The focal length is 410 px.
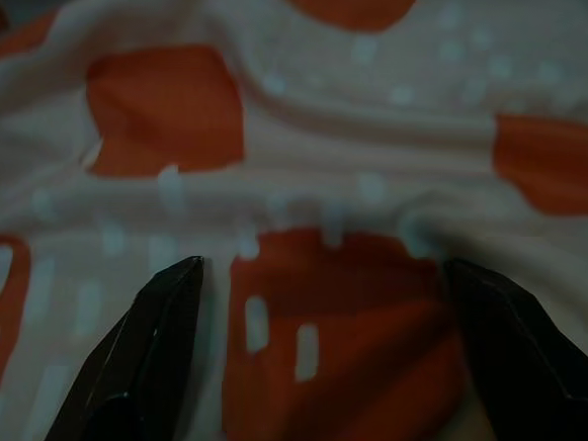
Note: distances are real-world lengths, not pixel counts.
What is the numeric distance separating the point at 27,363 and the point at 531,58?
0.563ft

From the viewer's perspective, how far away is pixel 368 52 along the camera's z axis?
0.138 metres

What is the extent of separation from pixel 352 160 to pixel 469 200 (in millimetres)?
33

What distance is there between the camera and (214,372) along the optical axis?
93mm

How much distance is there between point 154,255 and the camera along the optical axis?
112mm

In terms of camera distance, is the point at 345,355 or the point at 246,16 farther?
the point at 246,16

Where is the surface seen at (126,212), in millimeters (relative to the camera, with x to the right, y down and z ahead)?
(-46, -2, 111)

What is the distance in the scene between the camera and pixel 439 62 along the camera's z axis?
0.136m

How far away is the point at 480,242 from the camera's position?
107mm

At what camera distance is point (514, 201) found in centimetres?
10.9

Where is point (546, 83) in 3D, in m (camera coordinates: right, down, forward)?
(0.079, -0.043, 0.128)

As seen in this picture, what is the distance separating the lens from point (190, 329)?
0.094m

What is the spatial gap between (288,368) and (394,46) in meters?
0.110

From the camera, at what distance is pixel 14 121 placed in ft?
0.411

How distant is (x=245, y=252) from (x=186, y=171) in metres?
0.029

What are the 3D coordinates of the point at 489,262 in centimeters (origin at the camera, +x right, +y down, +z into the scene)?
(4.9, 1.0, 10.2)

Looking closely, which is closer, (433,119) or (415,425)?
(415,425)

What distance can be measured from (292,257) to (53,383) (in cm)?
6.4

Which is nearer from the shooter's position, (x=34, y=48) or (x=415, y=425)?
(x=415, y=425)

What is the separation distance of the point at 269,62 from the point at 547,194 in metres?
0.089

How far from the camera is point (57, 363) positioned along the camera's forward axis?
0.098 meters
